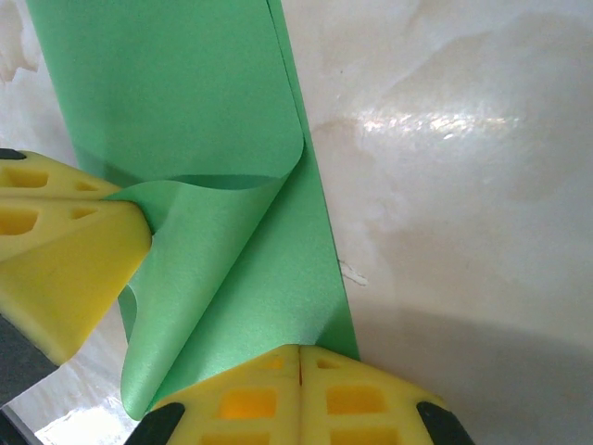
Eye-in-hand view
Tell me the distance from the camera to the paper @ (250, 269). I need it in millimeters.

93 millimetres

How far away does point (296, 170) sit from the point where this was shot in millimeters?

79 millimetres

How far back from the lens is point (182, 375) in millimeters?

125 millimetres

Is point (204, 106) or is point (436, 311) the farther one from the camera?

point (204, 106)

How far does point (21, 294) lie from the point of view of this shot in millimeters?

74 millimetres

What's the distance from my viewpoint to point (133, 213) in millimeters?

95 millimetres

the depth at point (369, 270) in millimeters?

76 millimetres

